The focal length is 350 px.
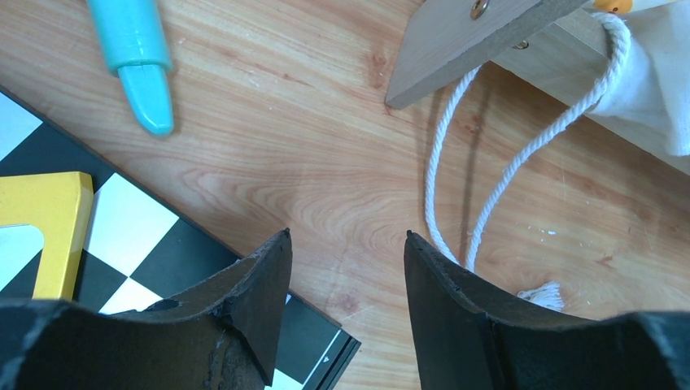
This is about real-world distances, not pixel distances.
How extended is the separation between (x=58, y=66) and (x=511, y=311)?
0.804ft

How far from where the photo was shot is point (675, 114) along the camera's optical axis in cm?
16.5

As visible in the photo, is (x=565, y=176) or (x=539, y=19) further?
(x=565, y=176)

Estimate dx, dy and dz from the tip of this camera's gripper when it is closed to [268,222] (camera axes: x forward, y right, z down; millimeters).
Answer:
(76, -52, -2)

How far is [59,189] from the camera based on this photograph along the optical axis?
0.477 ft

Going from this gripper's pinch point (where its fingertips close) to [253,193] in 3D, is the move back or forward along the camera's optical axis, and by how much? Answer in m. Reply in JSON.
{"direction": "forward", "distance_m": 0.074}

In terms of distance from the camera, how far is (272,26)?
23.1cm

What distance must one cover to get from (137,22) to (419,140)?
0.623 feet

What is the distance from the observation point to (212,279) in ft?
0.30

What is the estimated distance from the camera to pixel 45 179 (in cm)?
14.4

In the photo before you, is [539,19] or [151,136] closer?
[539,19]

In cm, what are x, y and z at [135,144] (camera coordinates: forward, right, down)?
(20.1, -12.5, -3.1)

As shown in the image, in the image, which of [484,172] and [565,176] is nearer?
[484,172]

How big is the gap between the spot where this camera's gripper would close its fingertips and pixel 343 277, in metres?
0.10

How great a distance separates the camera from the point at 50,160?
156 millimetres

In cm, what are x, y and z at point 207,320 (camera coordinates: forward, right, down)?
(6.1, -2.5, 2.1)

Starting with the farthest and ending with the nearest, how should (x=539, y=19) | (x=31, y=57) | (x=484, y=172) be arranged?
(x=484, y=172) → (x=31, y=57) → (x=539, y=19)

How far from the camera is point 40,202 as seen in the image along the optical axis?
143 millimetres

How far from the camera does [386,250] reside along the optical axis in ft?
0.83

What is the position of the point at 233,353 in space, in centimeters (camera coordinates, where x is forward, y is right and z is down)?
(7.3, -2.4, 3.2)

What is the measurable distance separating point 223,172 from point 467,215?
0.606ft

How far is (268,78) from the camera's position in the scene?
22.9 centimetres

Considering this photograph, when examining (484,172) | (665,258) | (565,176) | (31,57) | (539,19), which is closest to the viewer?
(539,19)

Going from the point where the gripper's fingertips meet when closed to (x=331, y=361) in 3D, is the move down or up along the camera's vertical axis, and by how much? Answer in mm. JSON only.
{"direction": "down", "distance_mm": 75}

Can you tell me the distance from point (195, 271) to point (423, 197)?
16.5 cm

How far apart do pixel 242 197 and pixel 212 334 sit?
167 mm

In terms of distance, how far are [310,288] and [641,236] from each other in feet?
1.13
